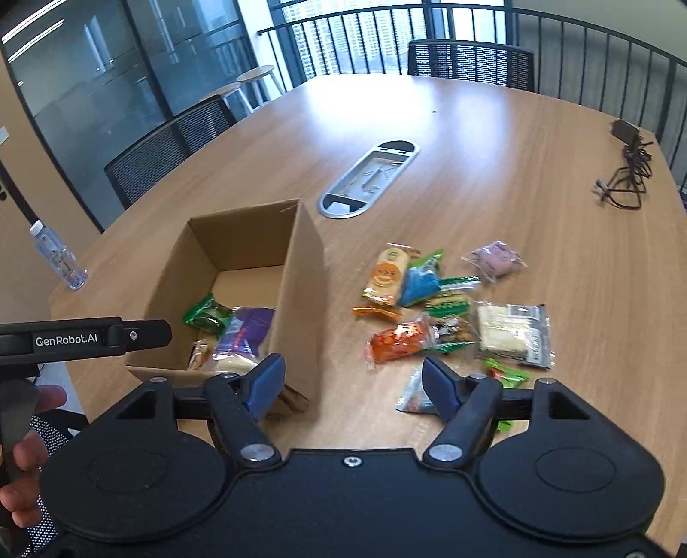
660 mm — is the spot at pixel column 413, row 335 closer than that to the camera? yes
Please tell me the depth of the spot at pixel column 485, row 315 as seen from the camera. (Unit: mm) 297 mm
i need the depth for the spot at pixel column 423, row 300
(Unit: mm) 343 mm
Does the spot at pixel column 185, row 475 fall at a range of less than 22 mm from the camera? no
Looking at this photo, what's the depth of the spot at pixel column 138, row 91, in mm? 1433 mm
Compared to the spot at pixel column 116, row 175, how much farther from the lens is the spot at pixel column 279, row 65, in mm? 1305 mm
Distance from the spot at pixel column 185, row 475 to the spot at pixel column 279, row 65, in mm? 2705 mm
